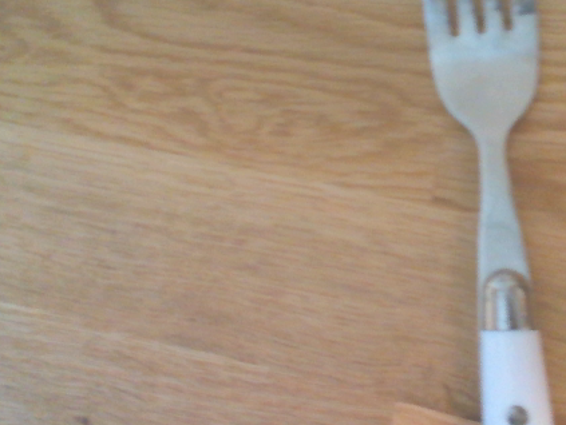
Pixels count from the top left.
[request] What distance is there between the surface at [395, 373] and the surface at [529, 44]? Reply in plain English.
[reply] About 9.2 cm.
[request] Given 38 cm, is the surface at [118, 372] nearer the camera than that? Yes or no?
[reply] Yes.
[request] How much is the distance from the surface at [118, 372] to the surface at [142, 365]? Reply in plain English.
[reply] Just about 0.7 cm.
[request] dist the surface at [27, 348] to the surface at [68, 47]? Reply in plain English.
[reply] About 9.1 cm, straight-line.
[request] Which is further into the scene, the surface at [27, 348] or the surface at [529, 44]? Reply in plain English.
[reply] I'd go with the surface at [27, 348].
